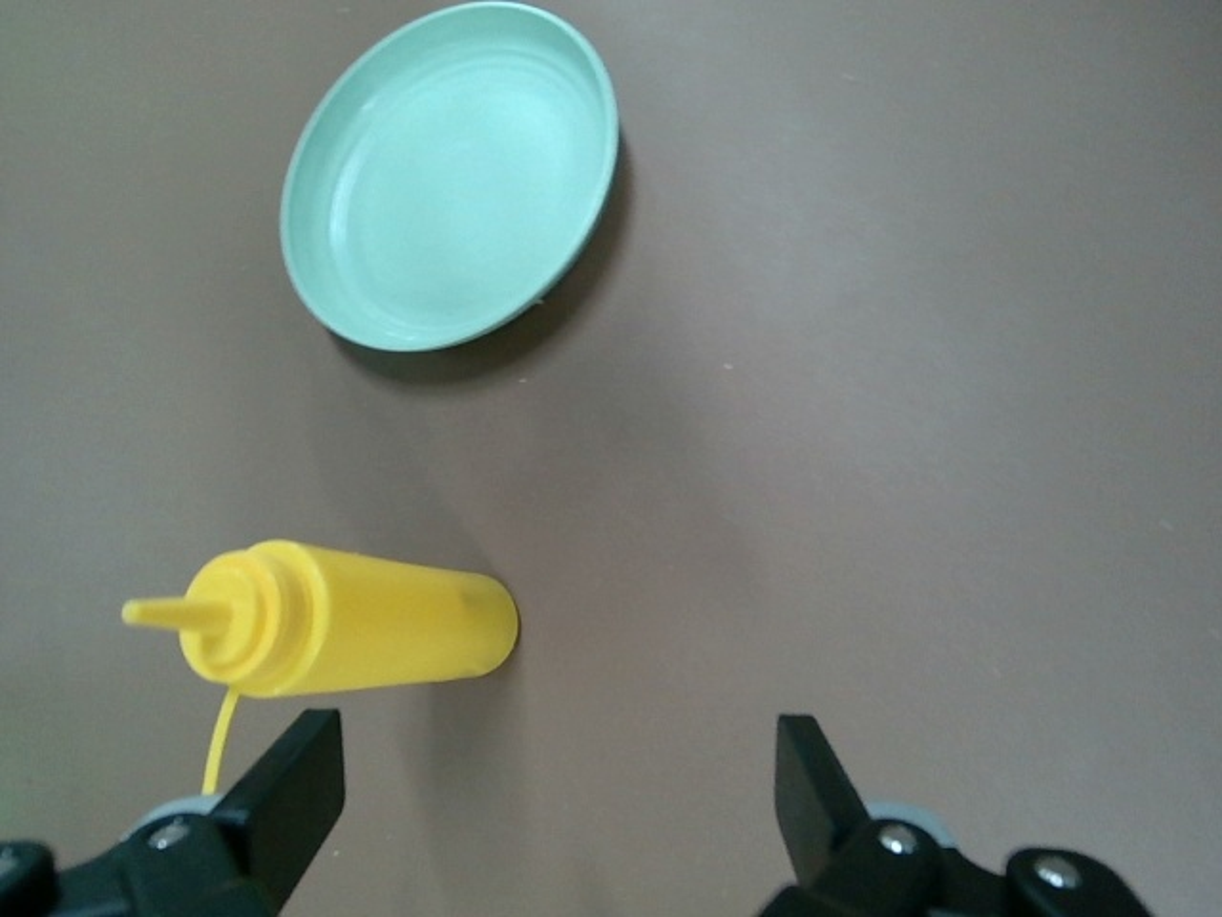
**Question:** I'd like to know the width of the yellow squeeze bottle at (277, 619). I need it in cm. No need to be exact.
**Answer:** Close to 5 cm.

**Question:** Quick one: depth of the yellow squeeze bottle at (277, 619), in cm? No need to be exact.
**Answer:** Close to 21 cm.

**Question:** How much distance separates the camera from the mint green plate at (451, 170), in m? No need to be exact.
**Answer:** Roughly 0.41 m from the viewpoint.

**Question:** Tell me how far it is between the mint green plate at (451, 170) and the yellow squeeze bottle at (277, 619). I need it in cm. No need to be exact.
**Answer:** Approximately 28 cm.

